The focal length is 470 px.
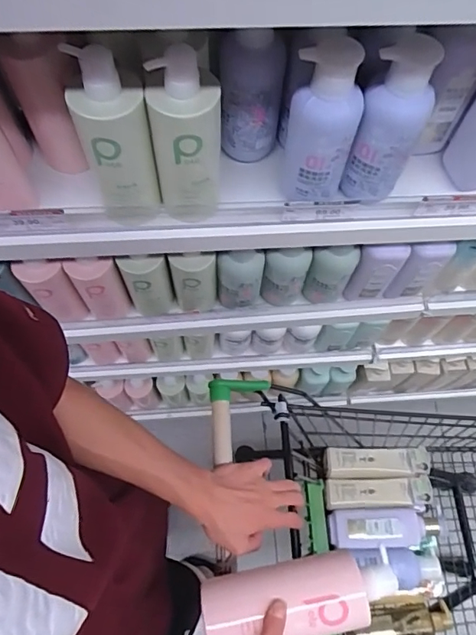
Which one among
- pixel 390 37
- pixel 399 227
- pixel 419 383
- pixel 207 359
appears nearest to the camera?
pixel 390 37

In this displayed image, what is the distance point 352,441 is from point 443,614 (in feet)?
1.283

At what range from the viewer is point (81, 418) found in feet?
1.567

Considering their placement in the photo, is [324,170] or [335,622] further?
[324,170]

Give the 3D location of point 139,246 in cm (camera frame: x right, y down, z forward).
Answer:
(-13.2, -9.5, 62.7)

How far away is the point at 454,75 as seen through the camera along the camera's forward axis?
0.557 m

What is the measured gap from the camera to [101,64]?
45.2 cm

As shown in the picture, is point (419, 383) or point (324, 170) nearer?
point (324, 170)

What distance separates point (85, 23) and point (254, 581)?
55.8cm

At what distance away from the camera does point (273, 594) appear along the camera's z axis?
51.2 centimetres

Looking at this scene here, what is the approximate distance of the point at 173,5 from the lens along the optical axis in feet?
1.091

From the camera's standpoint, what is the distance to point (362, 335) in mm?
1133

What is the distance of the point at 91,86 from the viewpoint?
0.460 metres

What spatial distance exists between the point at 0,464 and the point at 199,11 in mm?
346

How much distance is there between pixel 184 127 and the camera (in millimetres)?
481

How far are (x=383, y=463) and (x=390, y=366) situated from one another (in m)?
0.314

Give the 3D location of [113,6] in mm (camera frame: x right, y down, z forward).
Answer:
(-87, -217, 326)

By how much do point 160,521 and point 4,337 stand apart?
1.303 ft

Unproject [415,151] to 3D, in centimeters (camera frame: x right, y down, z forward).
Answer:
(25.9, -24.2, 67.8)

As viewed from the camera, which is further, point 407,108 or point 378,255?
point 378,255

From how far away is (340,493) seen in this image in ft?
3.341

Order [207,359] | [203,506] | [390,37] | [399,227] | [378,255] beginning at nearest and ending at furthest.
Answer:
[390,37] → [203,506] → [399,227] → [378,255] → [207,359]

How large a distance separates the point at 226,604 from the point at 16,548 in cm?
29.5
